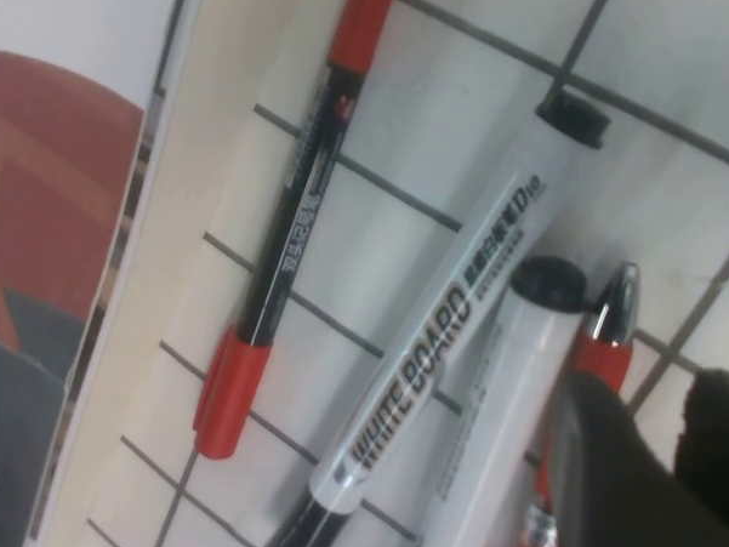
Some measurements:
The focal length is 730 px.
**Say which is nearer to the lens: the red pen @ x=602, y=346 or pixel x=353, y=443.**
the red pen @ x=602, y=346

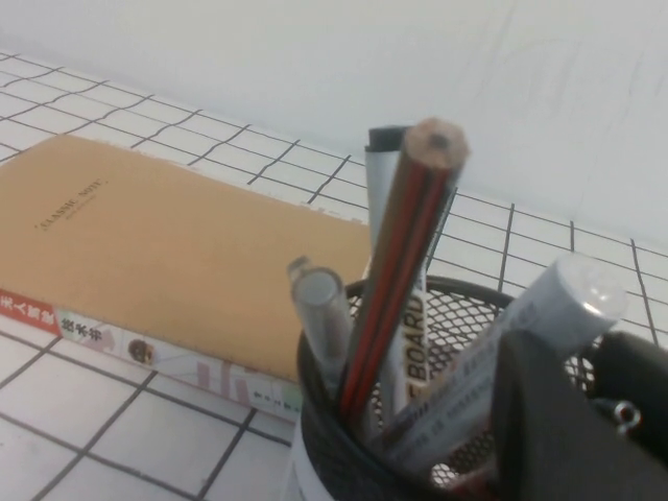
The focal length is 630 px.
**Say which is nearer to the lens: the red-and-black pencil @ x=402, y=271 or pixel x=149, y=291.**
the red-and-black pencil @ x=402, y=271

